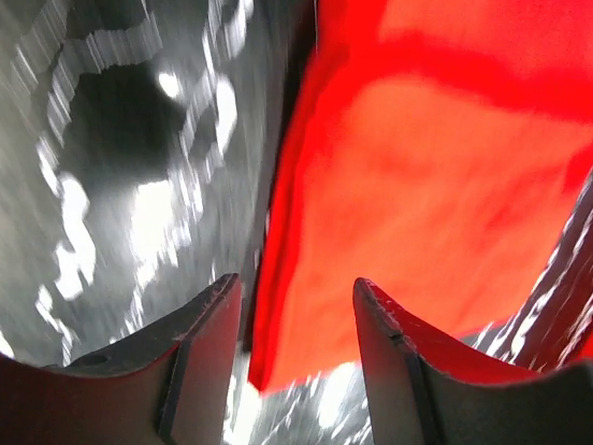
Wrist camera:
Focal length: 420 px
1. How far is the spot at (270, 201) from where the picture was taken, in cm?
Around 21.4 cm.
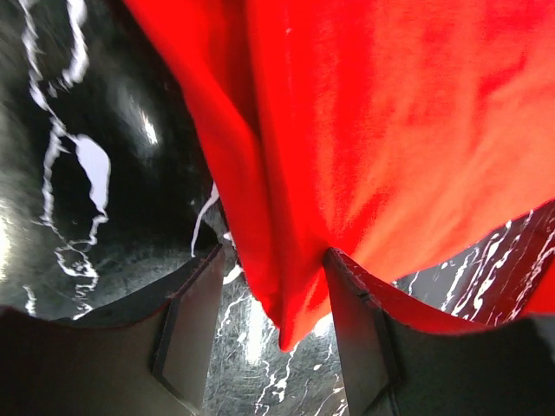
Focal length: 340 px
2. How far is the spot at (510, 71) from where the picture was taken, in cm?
Around 18.2 cm.
